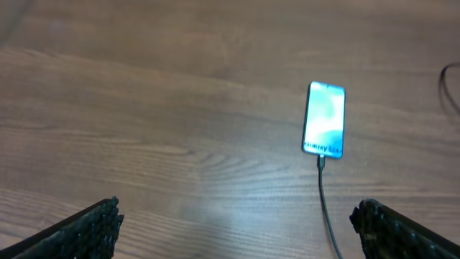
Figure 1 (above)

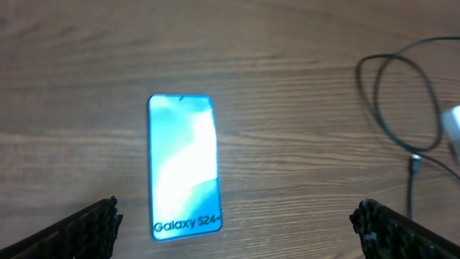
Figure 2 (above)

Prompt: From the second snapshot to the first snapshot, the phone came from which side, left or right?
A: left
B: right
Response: A

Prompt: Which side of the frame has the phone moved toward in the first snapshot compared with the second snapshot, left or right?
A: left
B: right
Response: B

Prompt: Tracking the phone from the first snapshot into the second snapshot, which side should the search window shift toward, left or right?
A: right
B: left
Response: B

